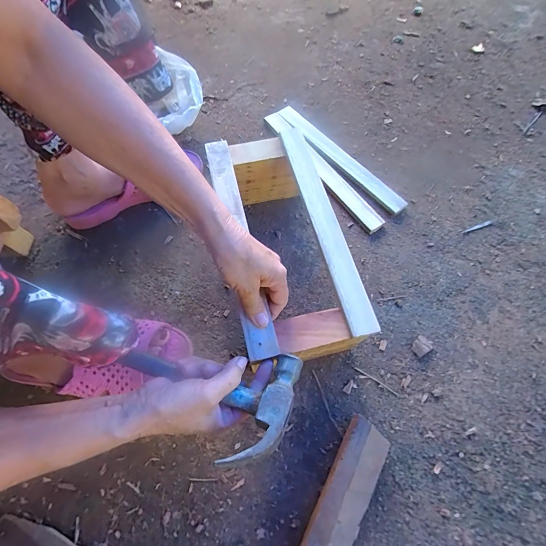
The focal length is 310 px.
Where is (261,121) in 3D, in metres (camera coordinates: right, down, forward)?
(-0.026, -0.325, 0.665)

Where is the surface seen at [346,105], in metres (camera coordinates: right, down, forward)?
(0.163, -0.374, 0.693)

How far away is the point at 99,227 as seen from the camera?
0.55m

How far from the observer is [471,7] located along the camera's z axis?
86.8 centimetres

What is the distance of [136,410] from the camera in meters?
0.28

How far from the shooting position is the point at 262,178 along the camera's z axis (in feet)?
1.68

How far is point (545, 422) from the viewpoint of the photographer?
42.8 cm

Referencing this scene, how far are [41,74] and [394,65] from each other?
78.2 centimetres

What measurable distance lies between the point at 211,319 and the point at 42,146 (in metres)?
0.32

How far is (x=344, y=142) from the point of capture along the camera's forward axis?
25.63 inches

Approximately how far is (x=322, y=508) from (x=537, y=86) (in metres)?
0.96

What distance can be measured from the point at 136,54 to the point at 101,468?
1.653 feet

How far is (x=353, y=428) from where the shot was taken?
1.245 feet

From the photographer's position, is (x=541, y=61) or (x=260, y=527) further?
(x=541, y=61)

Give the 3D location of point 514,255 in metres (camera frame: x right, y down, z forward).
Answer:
(0.415, -0.030, 0.533)

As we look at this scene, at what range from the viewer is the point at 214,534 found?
36.9cm

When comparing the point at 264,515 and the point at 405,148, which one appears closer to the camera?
the point at 264,515

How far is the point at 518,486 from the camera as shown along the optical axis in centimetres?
39.7

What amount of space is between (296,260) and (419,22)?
2.627 feet

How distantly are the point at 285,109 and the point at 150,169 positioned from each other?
487mm

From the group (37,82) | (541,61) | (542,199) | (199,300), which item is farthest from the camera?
(541,61)

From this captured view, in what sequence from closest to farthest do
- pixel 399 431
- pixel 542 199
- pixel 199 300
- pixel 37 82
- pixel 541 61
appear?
pixel 37 82 < pixel 399 431 < pixel 199 300 < pixel 542 199 < pixel 541 61

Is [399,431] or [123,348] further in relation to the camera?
[399,431]
